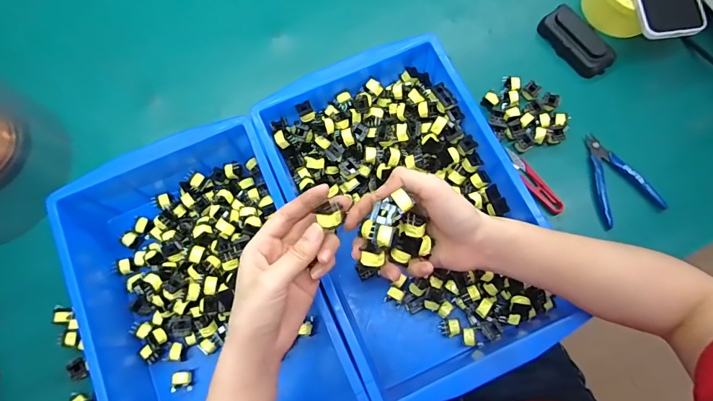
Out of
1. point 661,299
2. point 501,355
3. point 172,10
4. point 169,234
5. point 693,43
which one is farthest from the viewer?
point 172,10

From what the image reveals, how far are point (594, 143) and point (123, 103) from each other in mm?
673

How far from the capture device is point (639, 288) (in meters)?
0.332

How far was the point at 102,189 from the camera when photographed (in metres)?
0.478

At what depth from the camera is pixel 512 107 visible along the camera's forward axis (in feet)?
1.705

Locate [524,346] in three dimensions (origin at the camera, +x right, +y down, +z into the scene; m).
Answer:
(0.162, 0.141, 0.379)

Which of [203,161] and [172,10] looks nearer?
[203,161]

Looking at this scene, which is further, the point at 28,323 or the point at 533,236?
the point at 28,323

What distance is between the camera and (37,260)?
0.548m

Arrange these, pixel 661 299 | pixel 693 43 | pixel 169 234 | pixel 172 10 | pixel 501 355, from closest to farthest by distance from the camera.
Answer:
pixel 661 299, pixel 501 355, pixel 169 234, pixel 693 43, pixel 172 10

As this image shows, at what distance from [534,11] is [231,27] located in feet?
1.617

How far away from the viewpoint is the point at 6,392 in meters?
0.472

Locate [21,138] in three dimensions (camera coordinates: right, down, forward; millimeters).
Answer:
(-448, -82, 563)

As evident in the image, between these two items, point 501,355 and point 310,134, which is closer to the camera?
point 501,355

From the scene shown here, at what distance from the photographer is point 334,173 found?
0.481 metres

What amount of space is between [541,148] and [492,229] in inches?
9.53

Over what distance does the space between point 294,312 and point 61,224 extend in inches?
11.42

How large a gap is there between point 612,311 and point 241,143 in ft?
1.404

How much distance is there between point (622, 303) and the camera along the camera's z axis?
0.341 meters

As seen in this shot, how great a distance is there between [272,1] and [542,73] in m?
0.472

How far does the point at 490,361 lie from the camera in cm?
37.9

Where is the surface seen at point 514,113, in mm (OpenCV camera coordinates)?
(203, -111, 516)

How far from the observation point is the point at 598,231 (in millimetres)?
485
